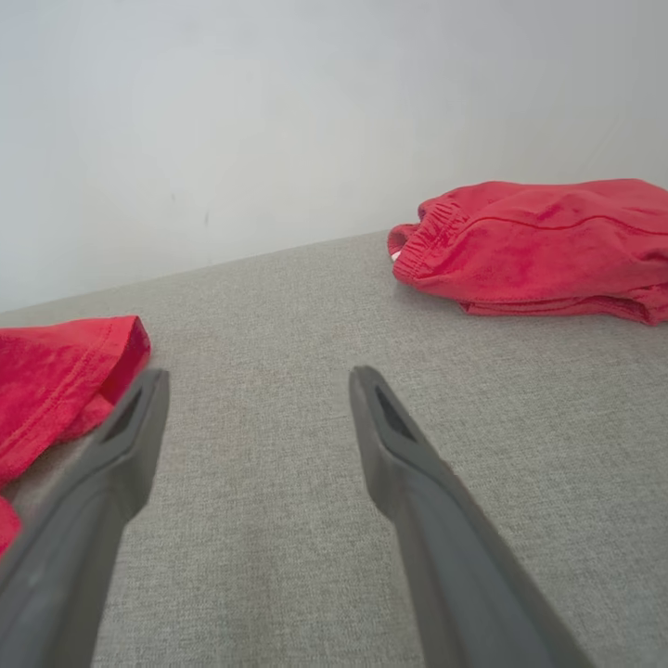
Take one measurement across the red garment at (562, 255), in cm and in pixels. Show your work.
Physical span: about 7.4 cm
Endpoints: (559, 314), (566, 184)
Span in the image = sqrt((566 - 559)^2 + (314 - 184)^2) = 130 px
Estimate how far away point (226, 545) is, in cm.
17.9
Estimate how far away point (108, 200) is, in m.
0.55
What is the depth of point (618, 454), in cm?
17.4
